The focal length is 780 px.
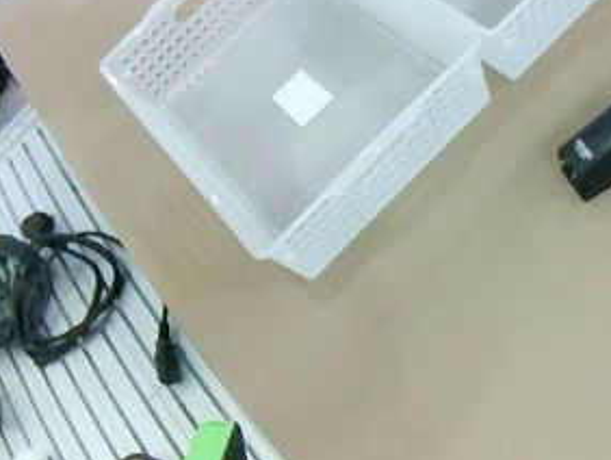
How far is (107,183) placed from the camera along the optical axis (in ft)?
2.385

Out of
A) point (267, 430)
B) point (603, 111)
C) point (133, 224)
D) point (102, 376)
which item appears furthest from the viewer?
point (102, 376)

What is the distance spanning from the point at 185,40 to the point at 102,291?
0.302 meters

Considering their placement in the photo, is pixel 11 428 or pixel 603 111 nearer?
pixel 603 111

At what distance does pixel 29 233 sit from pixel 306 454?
1.782 ft

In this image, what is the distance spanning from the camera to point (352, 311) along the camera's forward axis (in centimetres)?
55.2

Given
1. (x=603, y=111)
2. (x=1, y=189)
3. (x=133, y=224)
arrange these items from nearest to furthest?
(x=603, y=111), (x=133, y=224), (x=1, y=189)

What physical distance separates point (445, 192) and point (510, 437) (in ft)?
0.602

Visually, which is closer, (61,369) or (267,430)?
(267,430)

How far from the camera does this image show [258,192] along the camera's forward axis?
0.637m

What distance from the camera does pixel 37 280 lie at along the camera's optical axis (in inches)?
35.39

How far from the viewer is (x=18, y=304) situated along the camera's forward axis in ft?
2.902

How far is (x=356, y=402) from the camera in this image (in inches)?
20.57

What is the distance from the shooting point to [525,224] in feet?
1.700

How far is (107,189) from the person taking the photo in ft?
2.373

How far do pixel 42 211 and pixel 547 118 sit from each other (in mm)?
668

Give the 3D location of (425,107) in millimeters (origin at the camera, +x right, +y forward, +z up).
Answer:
(79, 519, 82)

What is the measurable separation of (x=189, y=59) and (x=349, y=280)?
0.287 meters

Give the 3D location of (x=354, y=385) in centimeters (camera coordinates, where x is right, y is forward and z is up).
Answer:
(3.1, 52.8, -10.5)

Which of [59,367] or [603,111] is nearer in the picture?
[603,111]

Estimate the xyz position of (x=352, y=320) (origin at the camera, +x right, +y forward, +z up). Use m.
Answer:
(0.032, 0.549, -0.063)

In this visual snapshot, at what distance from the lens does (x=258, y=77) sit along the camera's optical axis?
69.0 centimetres

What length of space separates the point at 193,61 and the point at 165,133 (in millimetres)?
132
